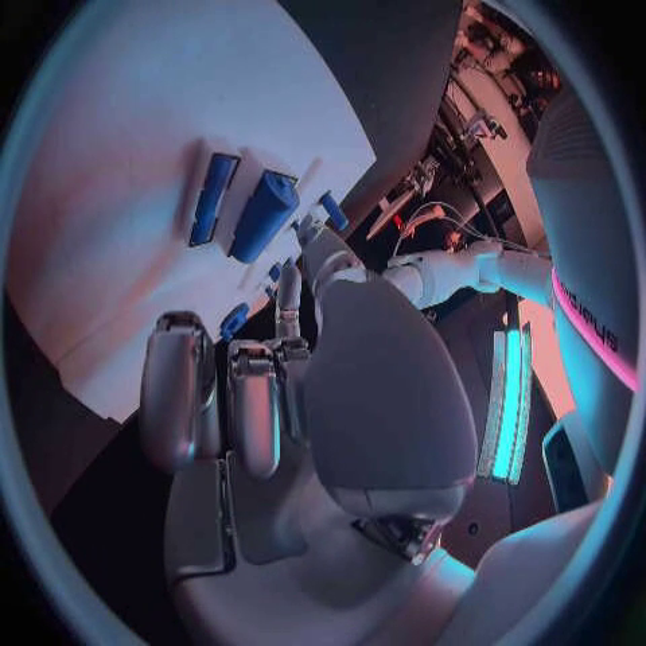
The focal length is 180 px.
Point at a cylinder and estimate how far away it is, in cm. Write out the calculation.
Position in the image: (263, 216)
Endpoints: (240, 262), (287, 177)
Apparent span = √((287 − 240)² + (262 − 177)²) = 97 px
Real span ≈ 6.4 cm
Distance = focal length × real span / apparent span = 180 × 6.4 / 97 = 11.9 cm
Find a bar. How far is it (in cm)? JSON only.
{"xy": [213, 199], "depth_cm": 8.7}
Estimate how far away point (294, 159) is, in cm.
12.8
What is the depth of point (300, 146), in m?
0.120
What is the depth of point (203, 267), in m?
0.144
